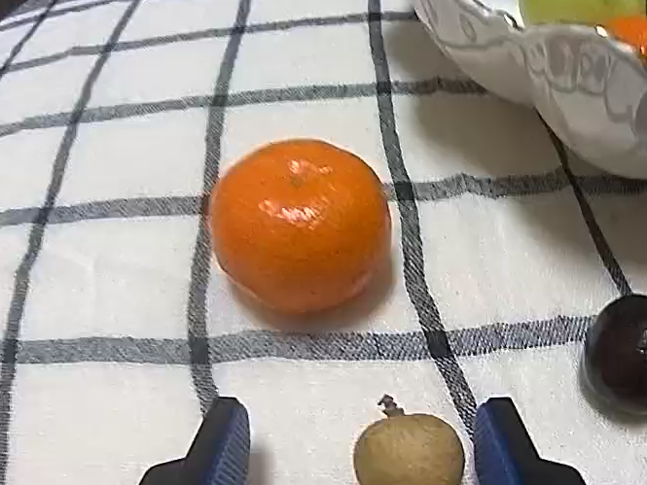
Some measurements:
> Determine which object is narrower in real life: the small tan fruit at (408, 461) or the orange at (300, 216).
small tan fruit
> Left or right: which way does the orange at (300, 216) travel to reach the small tan fruit at (408, 461) in this shot?
right
> Is the small tan fruit at (408, 461) located up or down from the orange at (300, 216), as seen in the picture?
down
